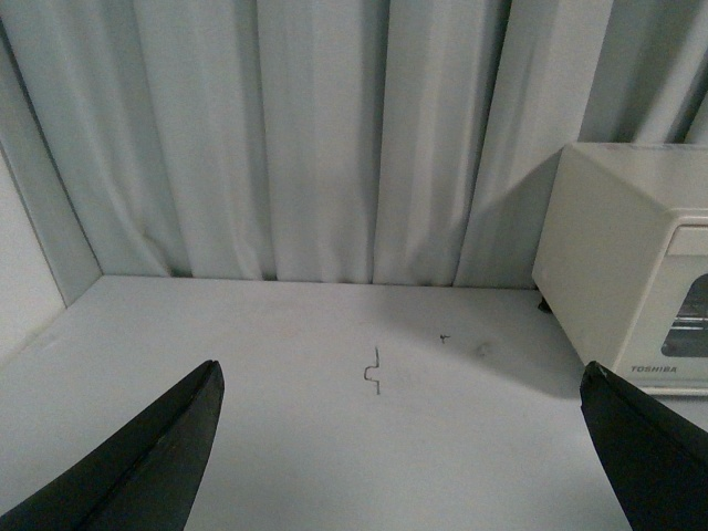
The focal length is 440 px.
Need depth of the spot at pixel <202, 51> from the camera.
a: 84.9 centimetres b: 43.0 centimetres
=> b: 43.0 centimetres
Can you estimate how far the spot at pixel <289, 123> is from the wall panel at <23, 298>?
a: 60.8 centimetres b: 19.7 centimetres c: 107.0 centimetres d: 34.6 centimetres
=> d: 34.6 centimetres
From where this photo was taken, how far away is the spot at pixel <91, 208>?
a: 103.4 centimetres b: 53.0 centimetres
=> b: 53.0 centimetres
